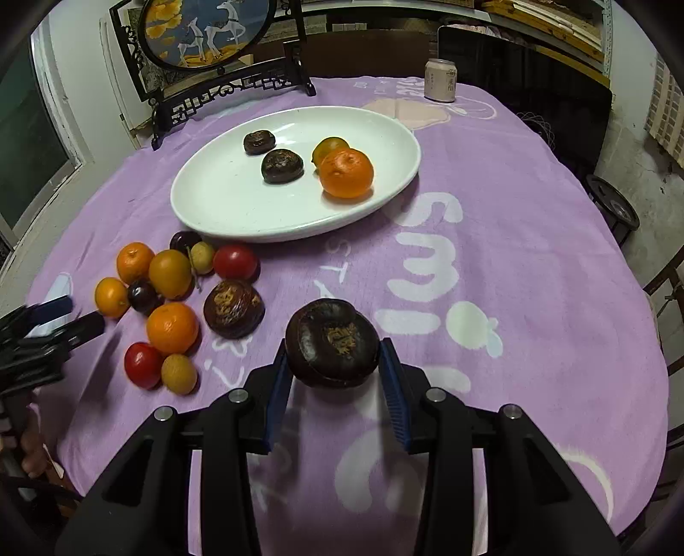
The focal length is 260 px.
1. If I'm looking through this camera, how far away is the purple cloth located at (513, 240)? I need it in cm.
18.2 centimetres
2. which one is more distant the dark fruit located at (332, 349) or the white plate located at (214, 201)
The white plate
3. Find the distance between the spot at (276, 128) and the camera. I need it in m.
0.308 metres
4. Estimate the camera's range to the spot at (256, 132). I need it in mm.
279 millimetres
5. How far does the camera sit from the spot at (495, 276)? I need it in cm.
16.4 centimetres
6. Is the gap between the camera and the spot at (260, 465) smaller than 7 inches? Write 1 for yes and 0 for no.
1
